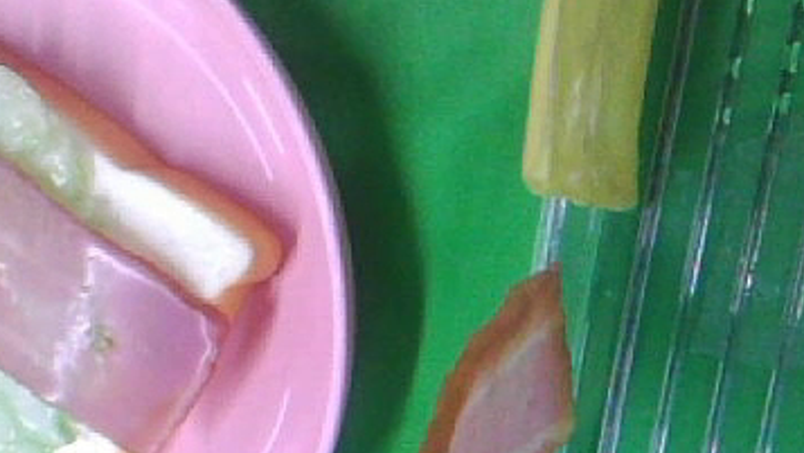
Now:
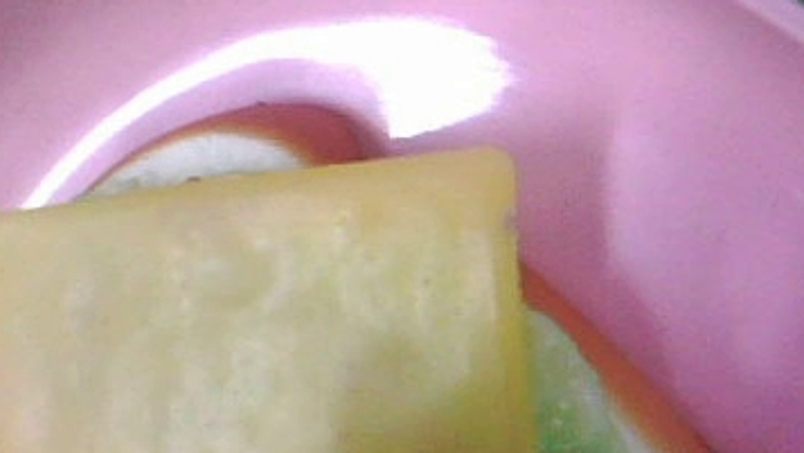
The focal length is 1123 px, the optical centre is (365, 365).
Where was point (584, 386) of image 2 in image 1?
[41, 107]
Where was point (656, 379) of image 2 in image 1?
[119, 120]
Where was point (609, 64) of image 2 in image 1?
out of view
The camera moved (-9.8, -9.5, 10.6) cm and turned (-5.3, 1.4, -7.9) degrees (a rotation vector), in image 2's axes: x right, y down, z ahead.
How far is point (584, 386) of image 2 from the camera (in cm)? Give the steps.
In image 1: (41, 107)
Lens distortion: small
Corrected for the turn = (41, 107) rotated by (5.3, -1.4, 7.9) degrees = (49, -53)
Disparity in x = 49 − 584 = -535 px
Pixels from centre = 49 − 365 = -316 px
Depth = (focal length × move right − pixels from centre × move ahead) ÷ disparity = (1123 × (-9.8) − (-316) × 10.6) ÷ (-535) = (-11005.4 − (-3349.6)) ÷ (-535) = -7655.8 ÷ (-535) = 14.3 cm
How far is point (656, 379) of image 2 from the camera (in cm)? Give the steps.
In image 1: (119, 120)
Lens distortion: small
Corrected for the turn = (119, 120) rotated by (5.3, -1.4, 7.9) degrees = (128, -28)
Disparity in x = 128 − 656 = -528 px
Pixels from centre = 128 − 365 = -237 px
Depth = (focal length × move right − pixels from centre × move ahead) ÷ disparity = (1123 × (-9.8) − (-237) × 10.6) ÷ (-528) = (-11005.4 − (-2512.2)) ÷ (-528) = -8493.2 ÷ (-528) = 16.1 cm
